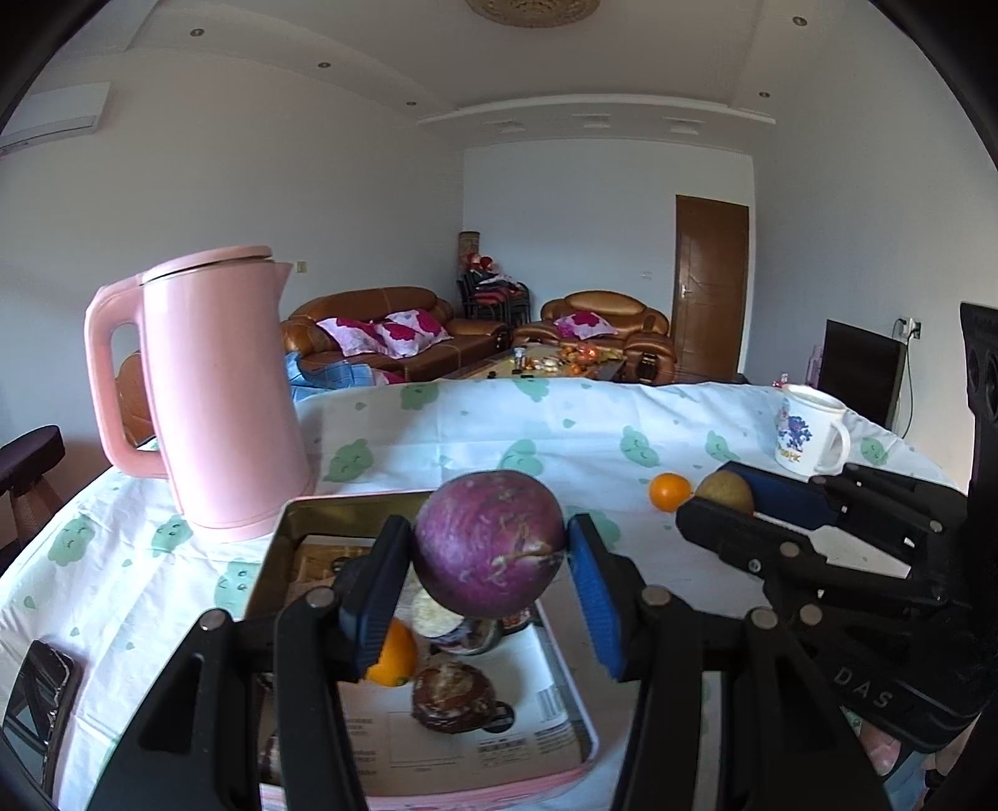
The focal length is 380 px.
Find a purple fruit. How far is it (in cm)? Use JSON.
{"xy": [490, 543], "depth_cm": 9.8}
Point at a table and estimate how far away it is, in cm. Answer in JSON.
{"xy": [562, 431], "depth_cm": 42.6}
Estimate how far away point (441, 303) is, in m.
3.753
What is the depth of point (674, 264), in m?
3.592
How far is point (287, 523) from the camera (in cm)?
22.9
